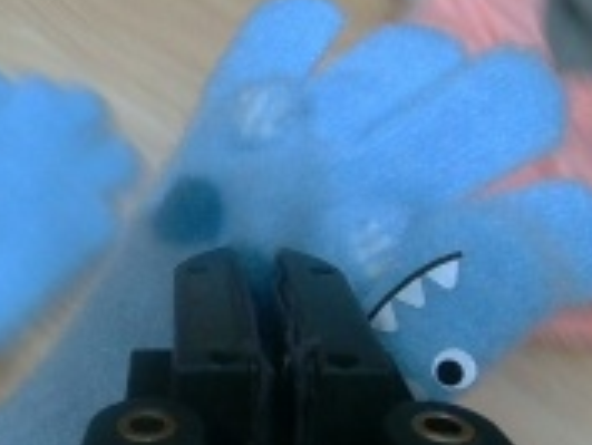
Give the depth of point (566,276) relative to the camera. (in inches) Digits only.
4.6
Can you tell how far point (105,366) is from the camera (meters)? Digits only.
0.125
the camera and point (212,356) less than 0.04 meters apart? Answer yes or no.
no
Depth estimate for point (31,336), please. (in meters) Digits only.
0.208
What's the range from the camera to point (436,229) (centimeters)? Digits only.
11.8
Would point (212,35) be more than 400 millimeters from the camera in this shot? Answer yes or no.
no
